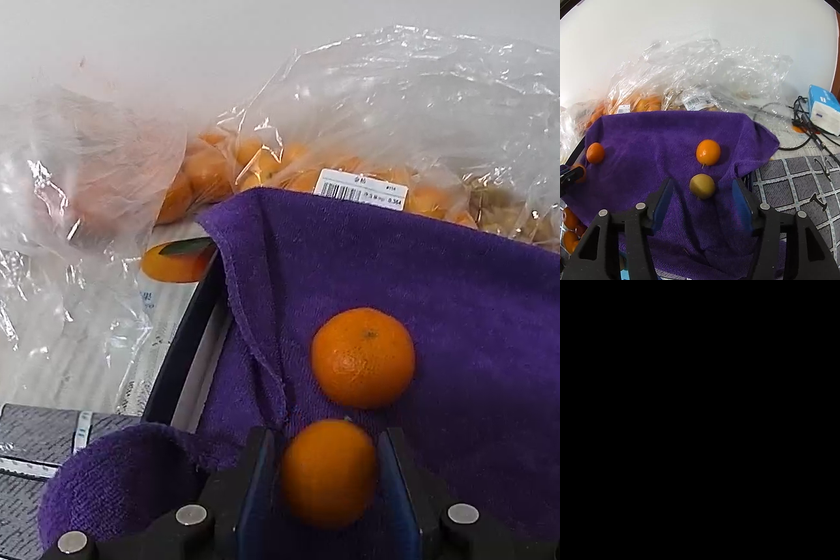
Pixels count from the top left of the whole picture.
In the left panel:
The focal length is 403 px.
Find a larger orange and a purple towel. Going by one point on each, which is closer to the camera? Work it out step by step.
Larger orange: at (362, 358), depth ≈ 14.6 cm
Purple towel: at (496, 327), depth ≈ 20.9 cm
Comparison: 14.6 < 20.9
Answer: larger orange
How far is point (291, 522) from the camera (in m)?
0.12
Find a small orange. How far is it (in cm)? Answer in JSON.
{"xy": [330, 474], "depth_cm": 11.1}
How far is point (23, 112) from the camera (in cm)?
15.2
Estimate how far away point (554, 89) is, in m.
0.18
